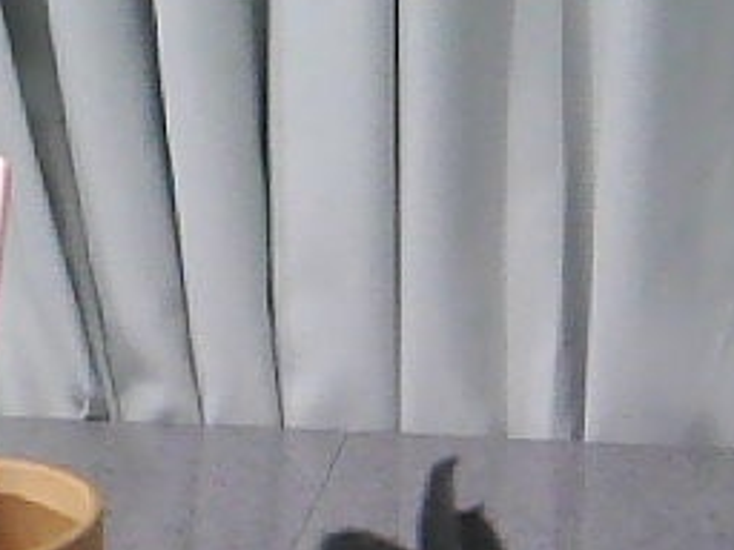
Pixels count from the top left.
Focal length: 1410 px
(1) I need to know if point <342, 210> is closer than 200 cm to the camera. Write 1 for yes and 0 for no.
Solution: 1
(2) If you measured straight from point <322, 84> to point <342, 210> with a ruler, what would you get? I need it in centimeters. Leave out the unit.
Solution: 7.4
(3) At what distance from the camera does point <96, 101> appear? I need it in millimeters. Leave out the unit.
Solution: 814
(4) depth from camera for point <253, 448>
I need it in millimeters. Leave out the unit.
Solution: 813
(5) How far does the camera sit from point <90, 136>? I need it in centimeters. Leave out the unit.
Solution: 81.9
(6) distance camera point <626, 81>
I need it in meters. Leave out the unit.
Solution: 0.780
